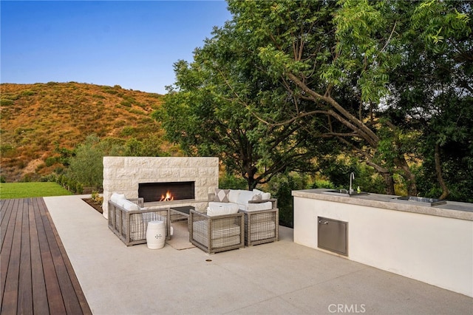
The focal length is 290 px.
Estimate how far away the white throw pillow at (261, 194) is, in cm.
612.5
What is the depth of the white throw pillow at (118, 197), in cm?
596.7
